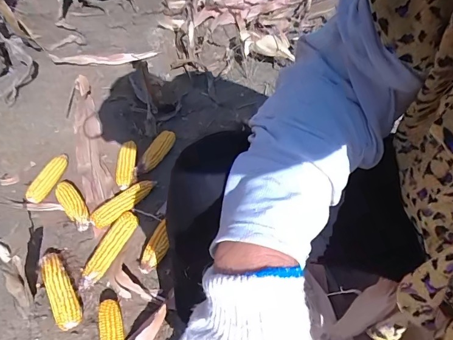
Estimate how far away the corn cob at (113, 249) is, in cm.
78.1
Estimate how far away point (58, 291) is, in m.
0.694
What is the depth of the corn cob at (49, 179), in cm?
89.4
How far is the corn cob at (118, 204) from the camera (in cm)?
86.2
